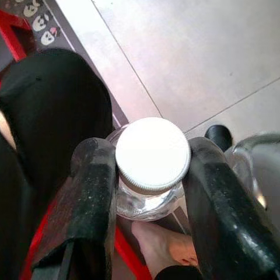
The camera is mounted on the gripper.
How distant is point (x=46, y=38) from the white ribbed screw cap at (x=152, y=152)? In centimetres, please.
75.6 centimetres
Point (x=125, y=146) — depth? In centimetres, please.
8.9 centimetres
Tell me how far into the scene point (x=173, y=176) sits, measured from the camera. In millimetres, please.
83 millimetres
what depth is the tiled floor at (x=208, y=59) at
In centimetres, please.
62.0 centimetres
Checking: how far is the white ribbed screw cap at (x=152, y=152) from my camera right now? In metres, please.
0.086 metres
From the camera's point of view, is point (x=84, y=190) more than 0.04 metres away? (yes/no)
yes
